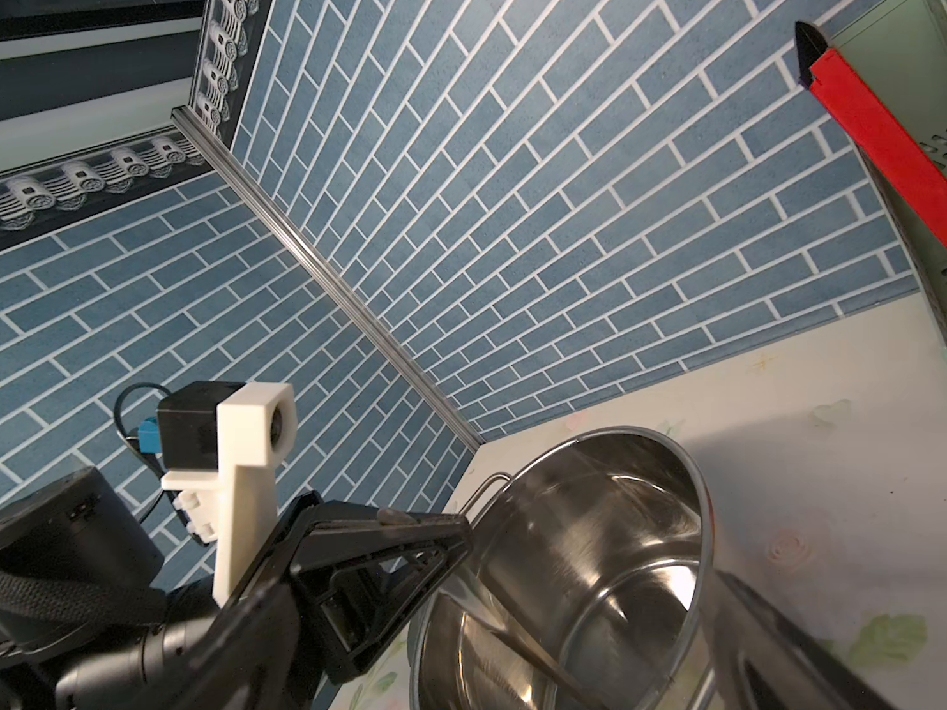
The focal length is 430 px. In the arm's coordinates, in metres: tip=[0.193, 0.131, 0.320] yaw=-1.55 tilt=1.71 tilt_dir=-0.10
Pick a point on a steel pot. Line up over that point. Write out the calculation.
Steel pot: at (592, 557)
Going straight down, the gripper lands: below the picture
Gap right in the picture ≈ -0.073 m
Gap up in the picture ≈ 0.306 m
Picture right, in the arm's axes = (cos(yaw), sin(yaw)) = (cos(-1.55), sin(-1.55)) = (0.021, -1.000)
Picture up, in the arm's axes = (-sin(yaw), cos(yaw)) = (1.000, 0.021)
Move = gap right × picture right + gap up × picture up = -0.073 × (0.021, -1.000) + 0.306 × (1.000, 0.021) = (0.304, 0.079) m
Goal = tip + move = (0.193, 0.131) + (0.304, 0.079) = (0.497, 0.210) m
Distance to move = √(0.304² + 0.079²) = 0.314 m
Lined up before moving (within 0.02 m)? 0.314 ≥ 0.02, so no
